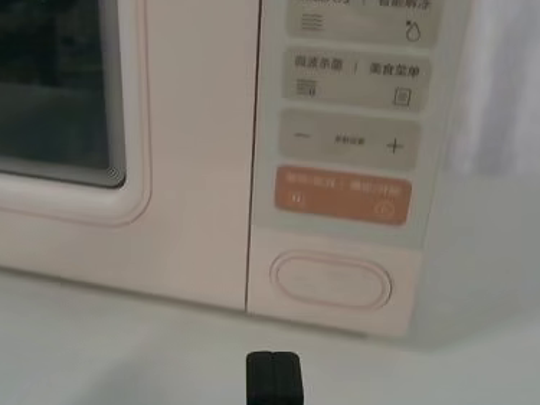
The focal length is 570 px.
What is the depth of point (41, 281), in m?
0.324
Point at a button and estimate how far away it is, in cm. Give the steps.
Position in the image: (313, 278)
Endpoints: (271, 272), (391, 289)
Size in pixels = √((391 - 271)² + (289 - 272)²) = 121 px
True size ≈ 5.6 cm
Depth = focal length · true size / size in pixels = 570 · 5.6 / 121 = 26.4 cm
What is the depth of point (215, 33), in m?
0.232
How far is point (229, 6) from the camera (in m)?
0.226
